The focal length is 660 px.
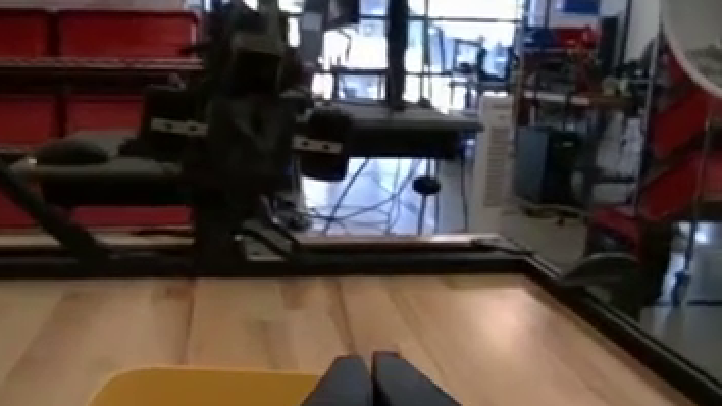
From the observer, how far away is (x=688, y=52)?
1.138 feet

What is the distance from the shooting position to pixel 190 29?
252.8cm

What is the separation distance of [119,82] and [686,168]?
2529mm

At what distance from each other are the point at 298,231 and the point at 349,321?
274mm

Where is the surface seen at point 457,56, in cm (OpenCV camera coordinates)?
(68.0, -104.8, 505.6)

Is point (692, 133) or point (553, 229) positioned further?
point (553, 229)

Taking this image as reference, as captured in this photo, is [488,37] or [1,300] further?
[488,37]

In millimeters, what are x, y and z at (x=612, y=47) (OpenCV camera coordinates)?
(1740, -1065, 4991)

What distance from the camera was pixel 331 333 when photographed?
1.972 ft

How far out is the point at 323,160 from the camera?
0.61 meters

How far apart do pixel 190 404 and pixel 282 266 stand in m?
0.38

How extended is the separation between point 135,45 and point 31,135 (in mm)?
524

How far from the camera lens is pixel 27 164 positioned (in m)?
1.00

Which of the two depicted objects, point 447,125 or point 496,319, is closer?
point 496,319

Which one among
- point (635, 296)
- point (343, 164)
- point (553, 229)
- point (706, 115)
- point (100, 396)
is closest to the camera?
point (100, 396)

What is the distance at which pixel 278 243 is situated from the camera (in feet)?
2.57

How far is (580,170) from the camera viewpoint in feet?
15.30

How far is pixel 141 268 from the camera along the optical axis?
72.6cm

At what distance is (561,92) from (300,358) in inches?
184.28

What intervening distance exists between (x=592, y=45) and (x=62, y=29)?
377.6 cm

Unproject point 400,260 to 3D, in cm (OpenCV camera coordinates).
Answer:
(4.5, 7.0, 79.7)

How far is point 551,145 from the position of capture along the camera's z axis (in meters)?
4.74

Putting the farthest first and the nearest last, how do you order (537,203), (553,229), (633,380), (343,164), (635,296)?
(537,203) > (553,229) > (635,296) > (343,164) > (633,380)
